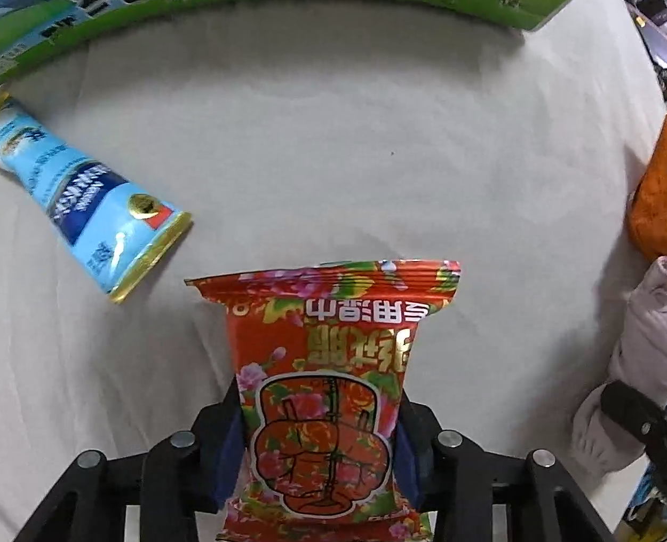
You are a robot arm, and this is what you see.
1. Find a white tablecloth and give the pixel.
(311, 140)
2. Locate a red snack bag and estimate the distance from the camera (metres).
(326, 398), 0.081 m
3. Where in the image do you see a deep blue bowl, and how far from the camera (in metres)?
deep blue bowl not found
